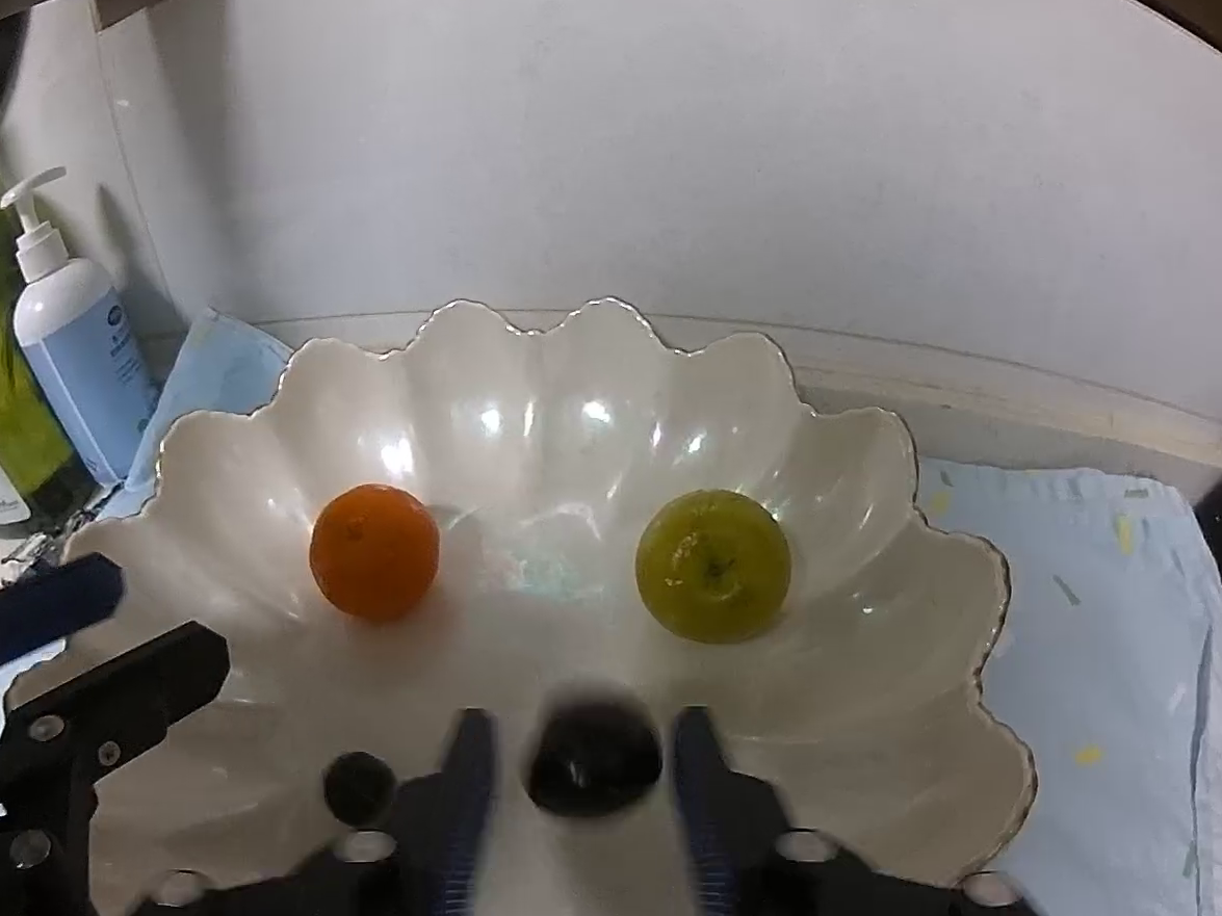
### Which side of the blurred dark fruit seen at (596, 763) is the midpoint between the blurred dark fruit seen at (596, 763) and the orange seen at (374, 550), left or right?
left

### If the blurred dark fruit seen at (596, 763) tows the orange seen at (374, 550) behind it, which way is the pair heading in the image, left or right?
right

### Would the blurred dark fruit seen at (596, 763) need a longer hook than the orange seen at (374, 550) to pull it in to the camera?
no

